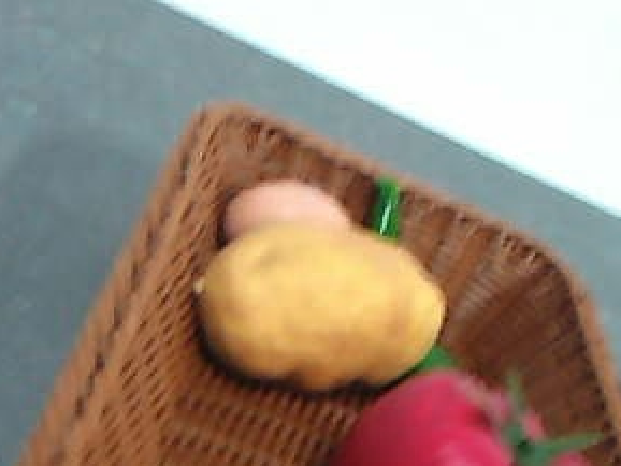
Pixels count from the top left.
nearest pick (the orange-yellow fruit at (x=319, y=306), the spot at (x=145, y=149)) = the orange-yellow fruit at (x=319, y=306)
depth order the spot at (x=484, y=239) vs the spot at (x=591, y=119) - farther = the spot at (x=591, y=119)
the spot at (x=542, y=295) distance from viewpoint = 45cm
